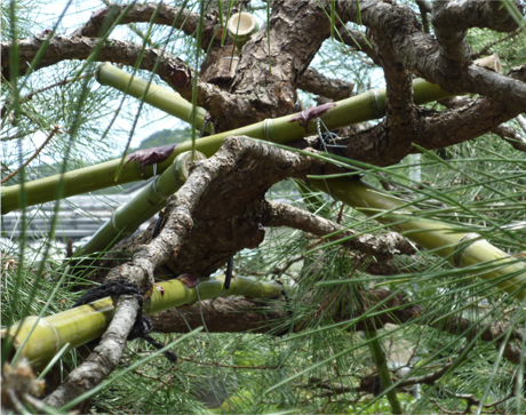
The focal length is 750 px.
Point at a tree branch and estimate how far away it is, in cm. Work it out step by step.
Pixel: (329, 226)
Edge pixels: (263, 210), (412, 253)
Size in the image = √((412 − 263)² + (253 − 210)²) = 155 px
Real size ≈ 27.1 cm
Depth = focal length × real size ÷ size in the image = 750 × 27.1 ÷ 155 = 131.1 cm
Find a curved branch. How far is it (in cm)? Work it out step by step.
Pixel: (429, 133)
Edge pixels: (342, 153), (518, 110)
Size in the image = √((518 − 342)² + (153 − 110)²) = 181 px
Real size ≈ 27.9 cm
Depth = focal length × real size ÷ size in the image = 750 × 27.9 ÷ 181 = 115.6 cm
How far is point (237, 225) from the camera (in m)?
1.295
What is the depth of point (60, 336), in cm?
82.3
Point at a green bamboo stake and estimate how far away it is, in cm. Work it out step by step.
Pixel: (141, 206)
Edge pixels: (76, 256), (201, 153)
Size in the image = √((201 − 76)² + (256 − 153)²) = 162 px
Real size ≈ 28.2 cm
Depth = focal length × real size ÷ size in the image = 750 × 28.2 ÷ 162 = 130.6 cm
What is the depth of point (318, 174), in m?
1.245
